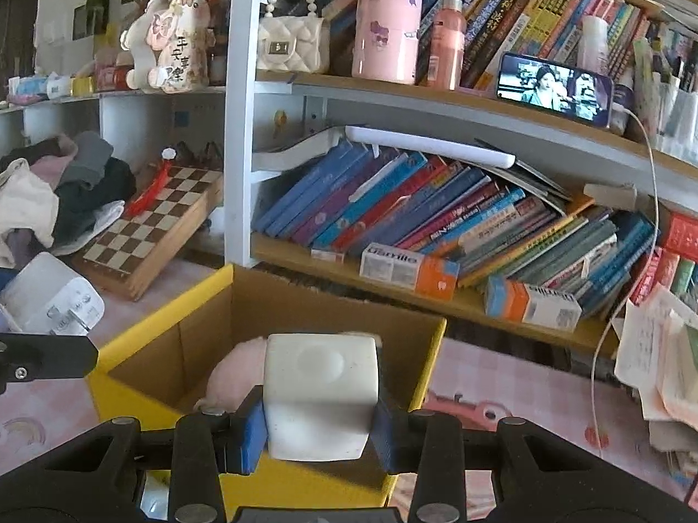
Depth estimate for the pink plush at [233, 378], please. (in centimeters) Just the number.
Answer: 36.0
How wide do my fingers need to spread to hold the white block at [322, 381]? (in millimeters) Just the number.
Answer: 35
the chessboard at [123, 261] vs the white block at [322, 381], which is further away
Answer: chessboard
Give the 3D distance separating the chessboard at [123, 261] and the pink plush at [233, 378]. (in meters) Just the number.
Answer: 0.330
